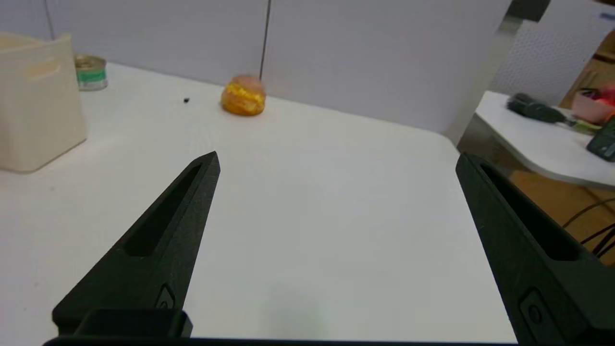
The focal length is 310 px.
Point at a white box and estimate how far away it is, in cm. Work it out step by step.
Pixel: (34, 110)
Edges: (43, 40), (43, 166)
Apparent size = 166 - 40 = 126 px
Real size: about 12.8 cm
Distance = focal length * real size / apparent size = 310 * 12.8 / 126 = 31.5 cm
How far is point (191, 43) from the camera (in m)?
0.59
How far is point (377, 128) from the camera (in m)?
0.59
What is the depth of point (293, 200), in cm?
37.3
